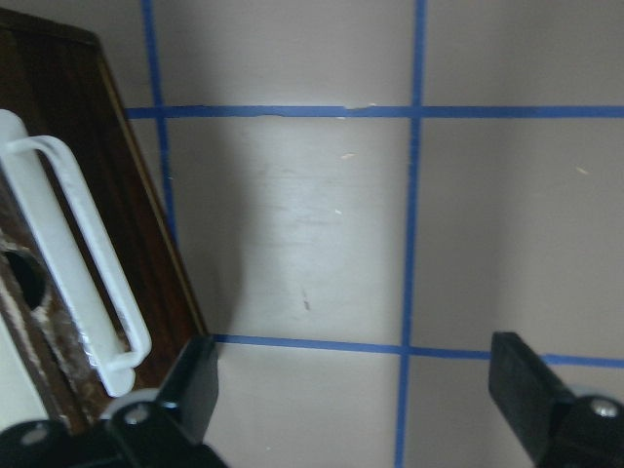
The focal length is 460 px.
Q: sideways move needed to align with the handle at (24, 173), in inches?
A: left: 7.8 inches
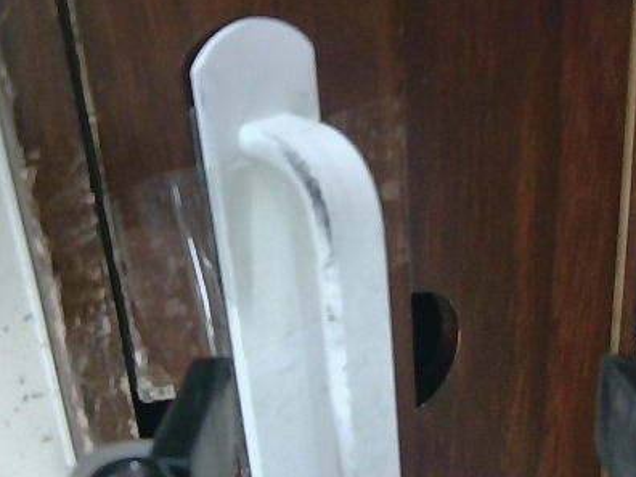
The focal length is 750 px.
Q: sideways move needed to align with the long white bar handle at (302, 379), in inches?
A: left: 1.0 inches
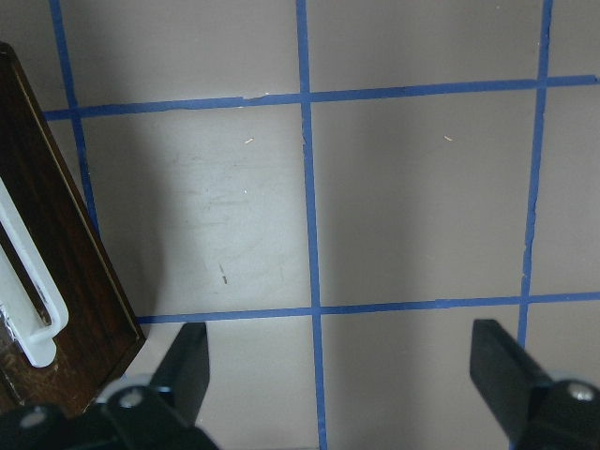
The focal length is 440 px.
Q: sideways move needed to align with the handle, in inches?
A: left: 9.0 inches
